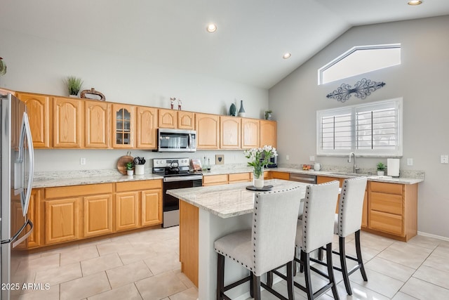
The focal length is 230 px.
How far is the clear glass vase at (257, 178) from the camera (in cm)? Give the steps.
Edge pixels: (261, 166), (261, 188)
Actual size: about 22.7 cm
Size in the image = 188 - 166 = 22 px
Depth = focal length * actual size / size in the image = 230 * 22.7 / 22 = 237.3 cm
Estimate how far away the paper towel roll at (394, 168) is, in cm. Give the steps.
Edge pixels: (393, 158), (393, 177)
Actual size: about 30.0 cm
Size in the image = 177 - 158 = 19 px
Depth = focal length * actual size / size in the image = 230 * 30.0 / 19 = 363.2 cm
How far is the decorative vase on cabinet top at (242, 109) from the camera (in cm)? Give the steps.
Edge pixels: (242, 100), (240, 116)
Actual size: about 38.4 cm
Size in the image = sqrt((242 - 240)^2 + (116 - 100)^2) = 16 px
Depth = focal length * actual size / size in the image = 230 * 38.4 / 16 = 552.0 cm
